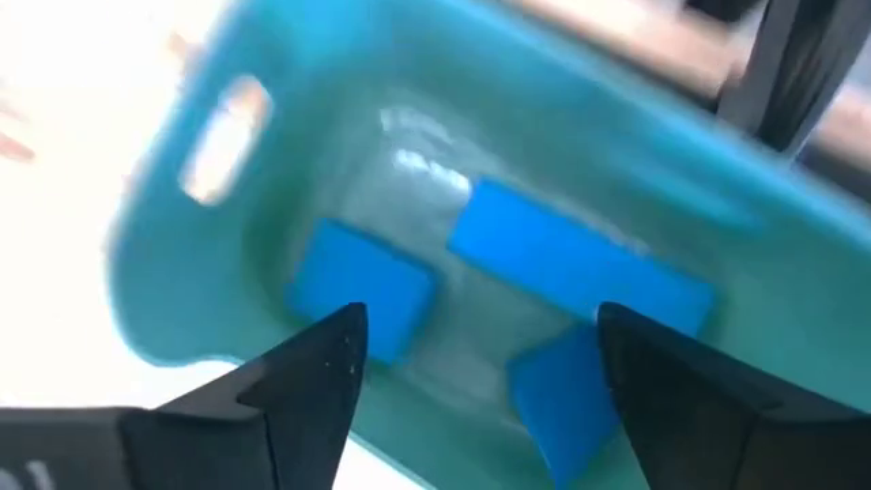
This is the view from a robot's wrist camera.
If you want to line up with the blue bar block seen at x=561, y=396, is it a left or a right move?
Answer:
right
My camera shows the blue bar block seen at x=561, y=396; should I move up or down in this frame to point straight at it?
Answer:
down
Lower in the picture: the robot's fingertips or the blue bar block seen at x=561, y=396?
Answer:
the blue bar block seen at x=561, y=396
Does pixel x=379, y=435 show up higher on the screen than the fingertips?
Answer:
no
